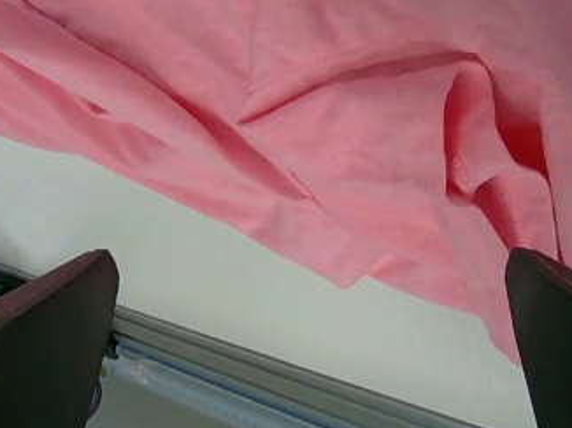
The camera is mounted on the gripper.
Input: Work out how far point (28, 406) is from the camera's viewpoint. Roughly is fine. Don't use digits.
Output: One hundred ten millimetres
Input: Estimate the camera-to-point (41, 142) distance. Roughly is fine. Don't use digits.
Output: Four hundred fifty millimetres
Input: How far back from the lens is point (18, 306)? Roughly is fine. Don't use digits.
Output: One hundred eleven millimetres
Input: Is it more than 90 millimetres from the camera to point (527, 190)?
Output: Yes
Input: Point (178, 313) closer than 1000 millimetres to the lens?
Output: Yes
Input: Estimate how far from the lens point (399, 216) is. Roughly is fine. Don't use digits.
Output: Two hundred sixty-four millimetres
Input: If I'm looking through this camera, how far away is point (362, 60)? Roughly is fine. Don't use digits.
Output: Two hundred twenty-one millimetres
